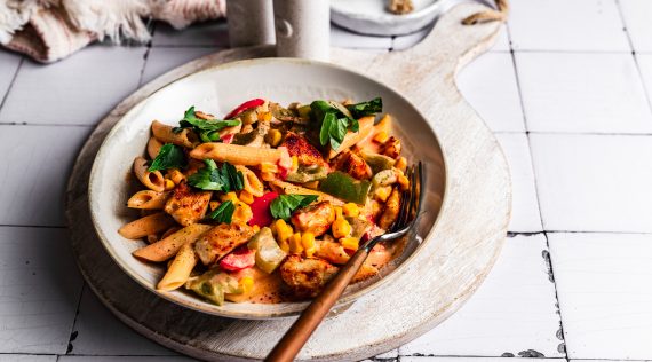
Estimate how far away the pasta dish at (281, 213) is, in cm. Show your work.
Endpoints: (126, 202), (400, 200)
Real size ≈ 18.0 cm
Size in the image = sqrt((400 - 126)^2 + (202 - 200)^2) = 274 px
Focal length ≈ 1220 px
Distance = focal length * real size / size in the image = 1220 * 18.0 / 274 = 80.1 cm
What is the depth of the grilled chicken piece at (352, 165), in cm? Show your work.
Endpoints: (337, 156), (372, 176)
Real size ≈ 2.7 cm
Size in the image = sqrt((372 - 337)^2 + (176 - 156)^2) = 40 px
Distance = focal length * real size / size in the image = 1220 * 2.7 / 40 = 82.3 cm
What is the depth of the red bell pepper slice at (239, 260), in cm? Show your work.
Endpoints: (218, 265), (255, 254)
Real size ≈ 2.4 cm
Size in the image = sqrt((255 - 218)^2 + (265 - 254)^2) = 39 px
Distance = focal length * real size / size in the image = 1220 * 2.4 / 39 = 75.1 cm
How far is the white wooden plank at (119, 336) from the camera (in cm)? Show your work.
Endpoints: (71, 353), (177, 355)
Real size ≈ 7.0 cm
Size in the image = sqrt((177 - 71)^2 + (355 - 353)^2) = 106 px
Distance = focal length * real size / size in the image = 1220 * 7.0 / 106 = 80.6 cm
